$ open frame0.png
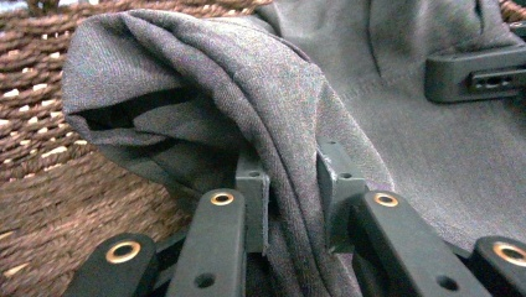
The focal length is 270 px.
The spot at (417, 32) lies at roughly fifteen centimetres from the camera.
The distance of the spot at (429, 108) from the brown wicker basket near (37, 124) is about twenty-two centimetres.
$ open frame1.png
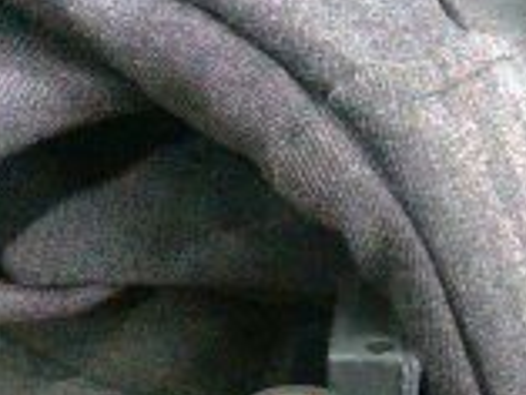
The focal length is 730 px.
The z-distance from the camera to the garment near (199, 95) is eight centimetres.
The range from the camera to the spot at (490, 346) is seven centimetres.
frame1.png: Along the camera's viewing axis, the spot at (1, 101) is nine centimetres out.
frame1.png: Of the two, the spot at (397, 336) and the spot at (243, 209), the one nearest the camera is the spot at (397, 336).
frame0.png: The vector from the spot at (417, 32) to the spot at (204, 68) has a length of thirteen centimetres.
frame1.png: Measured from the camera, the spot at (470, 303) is seven centimetres away.
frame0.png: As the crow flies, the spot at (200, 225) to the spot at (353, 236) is four centimetres.
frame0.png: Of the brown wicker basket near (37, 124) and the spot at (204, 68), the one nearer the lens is the spot at (204, 68).
